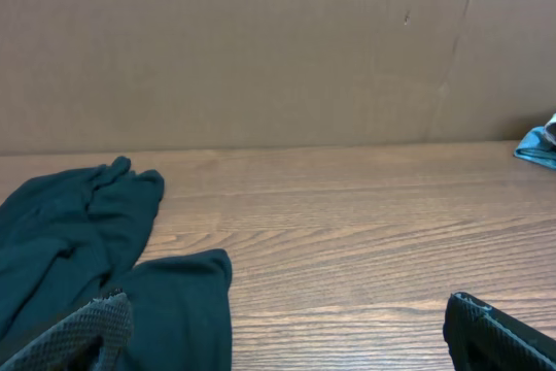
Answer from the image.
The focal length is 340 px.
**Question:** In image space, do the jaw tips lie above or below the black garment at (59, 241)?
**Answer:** The jaw tips appear below the black garment at (59, 241) in the image.

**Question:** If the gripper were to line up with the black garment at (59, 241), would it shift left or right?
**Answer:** Easy: left.

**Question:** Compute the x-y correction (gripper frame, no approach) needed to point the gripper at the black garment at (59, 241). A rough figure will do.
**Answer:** It's 0.23m left and 0.13m down in the gripper's frame.

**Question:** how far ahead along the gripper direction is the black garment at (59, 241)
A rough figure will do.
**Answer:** 0.21m forward.

